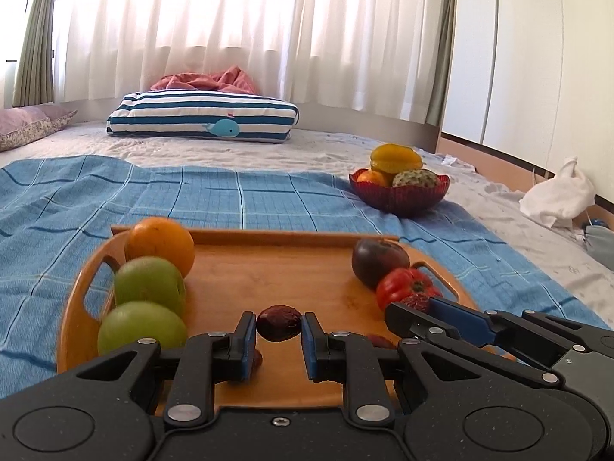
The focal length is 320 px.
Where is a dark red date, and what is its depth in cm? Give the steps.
Pixel: (279, 322)
Edges: (278, 305), (278, 342)
Size in pixels = 342 - 305 = 37 px
Real size ~ 1.8 cm
Distance from the camera = focal length * real size / size in pixels = 320 * 1.8 / 37 = 15.6 cm
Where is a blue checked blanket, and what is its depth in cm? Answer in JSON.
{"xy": [45, 212], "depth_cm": 39.7}
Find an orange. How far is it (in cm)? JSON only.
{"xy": [159, 244], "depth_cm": 25.5}
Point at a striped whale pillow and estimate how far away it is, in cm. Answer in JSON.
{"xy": [205, 117], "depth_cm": 106.1}
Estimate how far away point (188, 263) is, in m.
0.279
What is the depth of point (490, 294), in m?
0.336
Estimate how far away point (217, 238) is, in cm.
37.5
